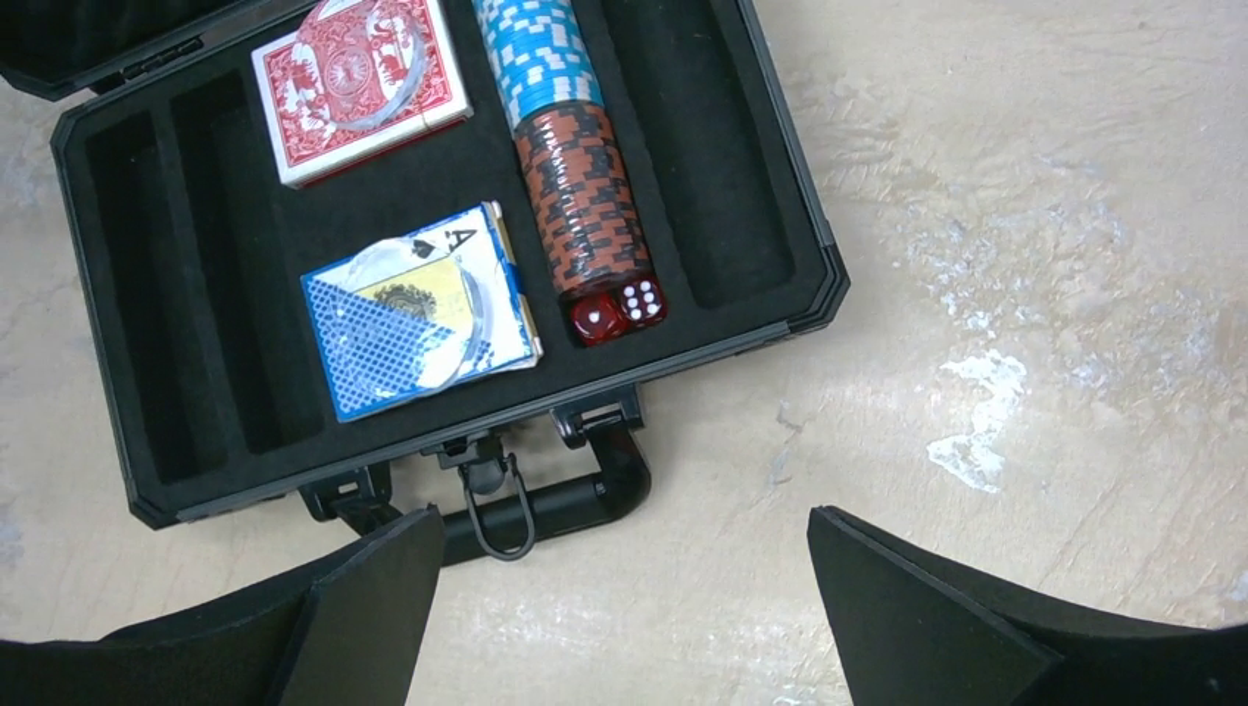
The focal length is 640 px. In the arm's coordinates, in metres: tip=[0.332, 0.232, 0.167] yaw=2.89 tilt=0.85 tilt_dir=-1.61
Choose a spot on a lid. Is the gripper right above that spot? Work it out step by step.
Lid: pixel (71, 40)
Going straight down, the gripper lands at: (701, 468)
Offset right in the picture ≈ -0.294 m
Offset up in the picture ≈ 0.206 m
Picture right, in the arm's axes = (cos(yaw), sin(yaw)) = (cos(2.89), sin(2.89)) = (-0.969, 0.249)
Picture up, in the arm's axes = (-sin(yaw), cos(yaw)) = (-0.249, -0.969)
Move = offset right · picture right + offset up · picture up = -0.294 · (-0.969, 0.249) + 0.206 · (-0.249, -0.969) = (0.234, -0.273) m
New position = tip + move = (0.332, 0.232) + (0.234, -0.273) = (0.566, -0.041) m
Length of the move = √(0.234² + (-0.273)²) = 0.360 m
Lined up (within 0.02 m)? 0.360 ≥ 0.02, so no
